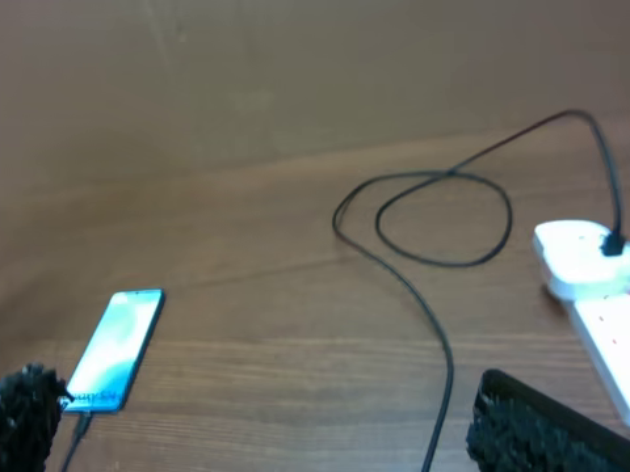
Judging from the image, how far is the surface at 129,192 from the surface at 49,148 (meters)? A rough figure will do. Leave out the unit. 0.18
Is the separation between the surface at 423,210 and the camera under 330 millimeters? No.
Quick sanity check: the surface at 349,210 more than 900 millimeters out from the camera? No.
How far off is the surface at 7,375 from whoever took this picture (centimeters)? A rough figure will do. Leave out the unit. 47
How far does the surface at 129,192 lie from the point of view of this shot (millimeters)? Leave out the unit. 743
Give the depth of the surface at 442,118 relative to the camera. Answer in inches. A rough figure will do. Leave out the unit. 26
